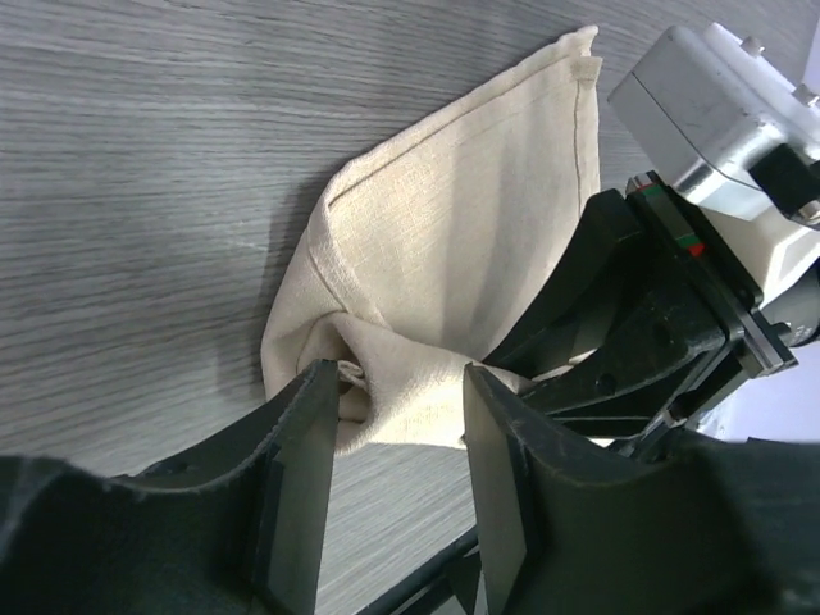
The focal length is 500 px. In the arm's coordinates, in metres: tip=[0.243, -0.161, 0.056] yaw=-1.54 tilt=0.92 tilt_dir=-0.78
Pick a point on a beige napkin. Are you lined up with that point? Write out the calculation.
Beige napkin: at (433, 237)
Spot straight below the gripper: (320, 337)
Error right in the picture ≈ 0.061 m
Error up in the picture ≈ 0.028 m
Picture right, in the arm's axes = (cos(yaw), sin(yaw)) = (cos(-1.54), sin(-1.54)) = (0.031, -1.000)
Picture up, in the arm's axes = (-sin(yaw), cos(yaw)) = (1.000, 0.031)
Move = error right * picture right + error up * picture up = 0.061 * (0.031, -1.000) + 0.028 * (1.000, 0.031) = (0.030, -0.060) m
Goal = tip + move = (0.243, -0.161) + (0.030, -0.060) = (0.273, -0.221) m
Distance to move = sqrt(0.030^2 + (-0.060)^2) = 0.067 m
Lined up (within 0.02 m)? 0.067 >= 0.02, so no
